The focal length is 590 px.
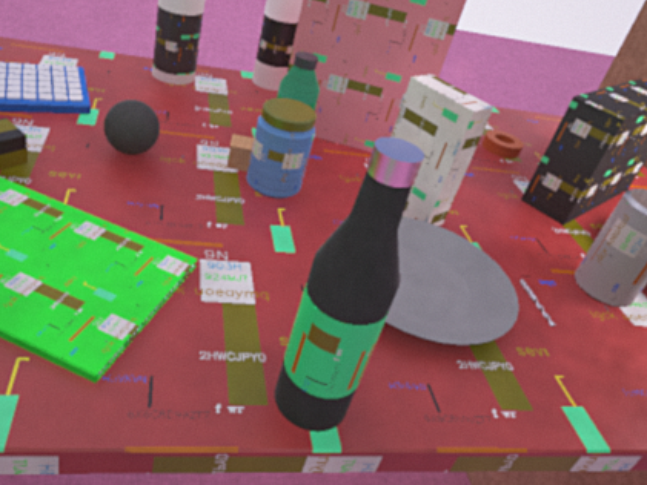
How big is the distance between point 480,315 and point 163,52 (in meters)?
0.600

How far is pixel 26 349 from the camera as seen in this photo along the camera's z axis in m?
0.444

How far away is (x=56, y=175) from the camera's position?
0.631m

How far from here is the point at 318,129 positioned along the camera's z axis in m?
0.851

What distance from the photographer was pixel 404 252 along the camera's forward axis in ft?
2.200

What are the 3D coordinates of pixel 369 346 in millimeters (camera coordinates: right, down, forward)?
(31, 71, 413)

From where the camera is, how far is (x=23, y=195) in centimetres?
57.6

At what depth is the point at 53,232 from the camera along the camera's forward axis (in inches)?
21.41

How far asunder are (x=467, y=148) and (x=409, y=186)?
1.140 ft

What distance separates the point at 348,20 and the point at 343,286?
0.498 meters

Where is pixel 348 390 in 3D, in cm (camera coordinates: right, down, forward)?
(1.7, 10.7, 43.7)

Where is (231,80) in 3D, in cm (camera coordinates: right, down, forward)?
(-15.4, -27.1, 95.7)

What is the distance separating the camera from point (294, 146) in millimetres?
656

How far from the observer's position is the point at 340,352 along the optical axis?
405 millimetres

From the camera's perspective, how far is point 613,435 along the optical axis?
535 mm
